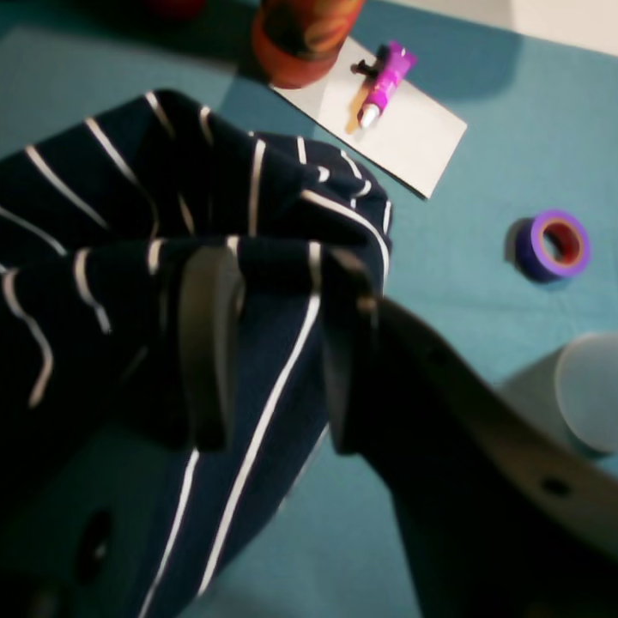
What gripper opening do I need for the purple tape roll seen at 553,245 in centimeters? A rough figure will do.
6 centimeters

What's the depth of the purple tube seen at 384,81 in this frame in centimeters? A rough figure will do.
34 centimeters

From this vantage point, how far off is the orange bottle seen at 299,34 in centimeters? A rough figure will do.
28 centimeters

